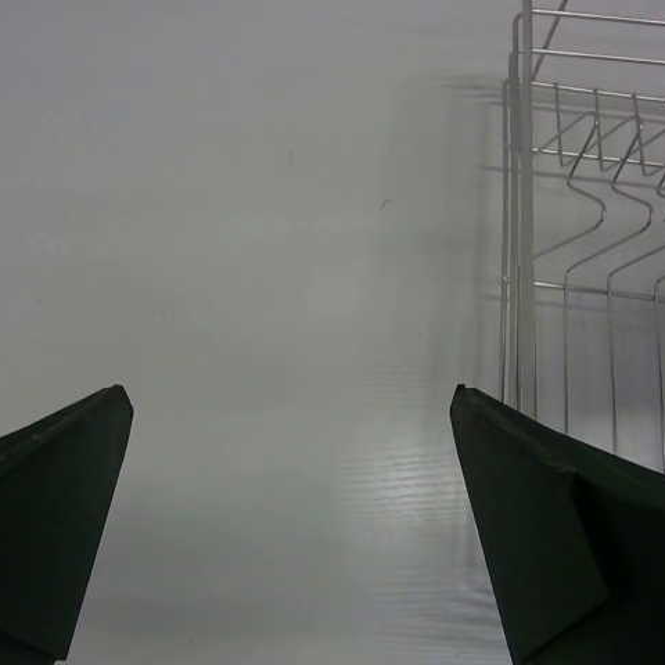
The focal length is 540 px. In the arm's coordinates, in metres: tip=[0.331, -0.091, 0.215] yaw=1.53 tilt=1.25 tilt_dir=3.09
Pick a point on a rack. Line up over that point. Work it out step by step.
Rack: pixel (626, 349)
Going straight down, the gripper lands at: (292, 485)
Error right in the image: about 0.230 m
Error up in the image: about 0.088 m
Image right, in the arm's axes = (cos(yaw), sin(yaw)) = (cos(1.53), sin(1.53)) = (0.041, 0.999)
Image up, in the arm's axes = (-sin(yaw), cos(yaw)) = (-0.999, 0.041)
Move = error right * image right + error up * image up = 0.230 * (0.041, 0.999) + 0.088 * (-0.999, 0.041) = (-0.078, 0.233) m
New position = tip + move = (0.331, -0.091) + (-0.078, 0.233) = (0.253, 0.142) m
Length of the move = sqrt((-0.078)^2 + 0.233^2) = 0.246 m
Already lined up (within 0.02 m)? 0.246 >= 0.02, so no
